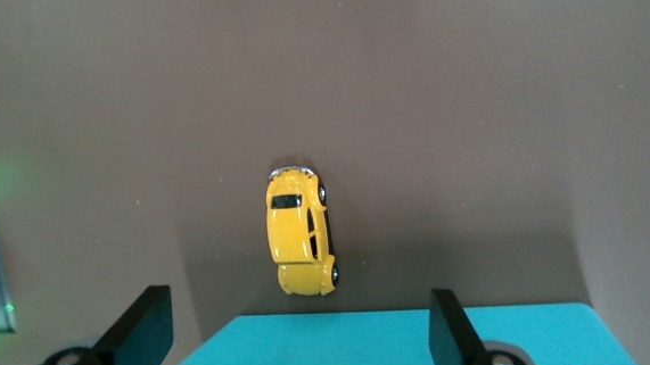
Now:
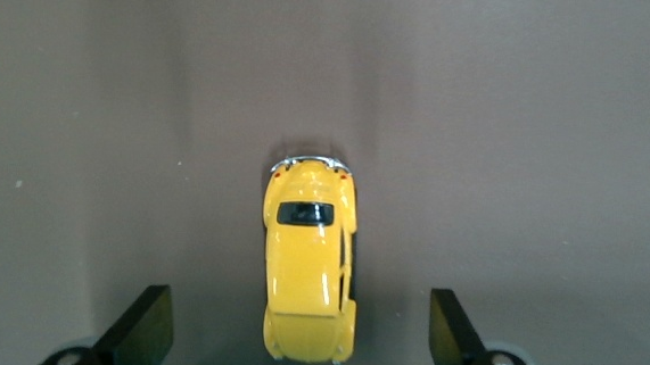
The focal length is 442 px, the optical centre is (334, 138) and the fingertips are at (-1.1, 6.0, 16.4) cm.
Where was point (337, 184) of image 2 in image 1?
[305, 182]
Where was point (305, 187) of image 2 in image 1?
[286, 185]
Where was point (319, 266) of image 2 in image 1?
[293, 231]
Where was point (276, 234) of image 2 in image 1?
[272, 216]
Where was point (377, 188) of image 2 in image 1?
[336, 181]
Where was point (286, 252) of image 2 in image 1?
[278, 226]
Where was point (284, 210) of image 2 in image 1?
[274, 201]
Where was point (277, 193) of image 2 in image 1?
[271, 191]
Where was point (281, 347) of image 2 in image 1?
[289, 286]
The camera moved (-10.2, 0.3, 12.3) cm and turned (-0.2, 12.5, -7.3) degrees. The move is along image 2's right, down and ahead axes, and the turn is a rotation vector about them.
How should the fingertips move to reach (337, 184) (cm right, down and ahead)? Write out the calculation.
Match in image 1: (305, 182)
Lens distortion: small
Without the rotation = (305, 182) rotated by (0.2, -12.5, 7.3) degrees = (200, 172)
Shift in x = 200 - 337 = -137 px
Pixels from centre = 200 - 334 = -134 px
Depth = (focal length × move right - pixels from centre × move ahead) / shift = (442 × (-10.2) - (-134) × 12.3) / (-137) = (-4508.4 - (-1648.2)) / (-137) = -2860.2 / (-137) = 20.9 cm
Right of the camera = (x - centre x) × depth / focal length = (337 - 334) × 20.9 / 442 = 0.1 cm
Down from the camera = (y - centre y) × depth / focal length = (184 - 138) × 20.9 / 442 = 2.2 cm
Offset = (right, down, depth) - fingertips = (0.1, 2.2, 20.9) - (-1.1, 6.0, 16.4) = (1.2, -3.8, 4.5) cm
Would closing now pinch that exact spot? no
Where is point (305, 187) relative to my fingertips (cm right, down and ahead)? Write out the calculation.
Match in image 1: (286, 185)
Lens distortion: small
Without the rotation = (286, 185) rotated by (0.2, -12.5, 7.3) degrees = (179, 173)
Shift in x = 179 - 305 = -126 px
Pixels from centre = 179 - 334 = -155 px
Depth = (focal length × move right - pixels from centre × move ahead) / shift = (442 × (-10.2) - (-155) × 12.3) / (-126) = (-4508.4 - (-1906.5)) / (-126) = -2601.9 / (-126) = 20.7 cm
Right of the camera = (x - centre x) × depth / focal length = (305 - 334) × 20.7 / 442 = -1.4 cm
Down from the camera = (y - centre y) × depth / focal length = (187 - 138) × 20.7 / 442 = 2.3 cm
Offset = (right, down, depth) - fingertips = (-1.4, 2.3, 20.7) - (-1.1, 6.0, 16.4) = (-0.3, -3.7, 4.3) cm
Would closing now pinch that exact spot? no
